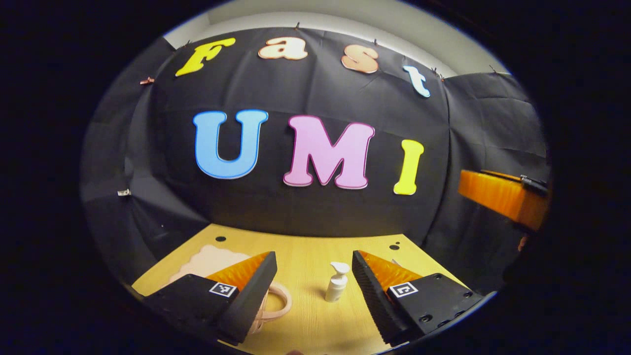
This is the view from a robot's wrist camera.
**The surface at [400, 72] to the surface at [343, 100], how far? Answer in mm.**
469 mm

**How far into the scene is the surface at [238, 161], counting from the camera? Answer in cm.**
58.7 cm

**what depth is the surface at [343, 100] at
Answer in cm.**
60.0 cm

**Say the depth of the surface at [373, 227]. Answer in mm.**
775 mm

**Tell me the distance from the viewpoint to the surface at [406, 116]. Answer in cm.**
65.5 cm

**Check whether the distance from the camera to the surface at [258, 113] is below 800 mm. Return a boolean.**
True

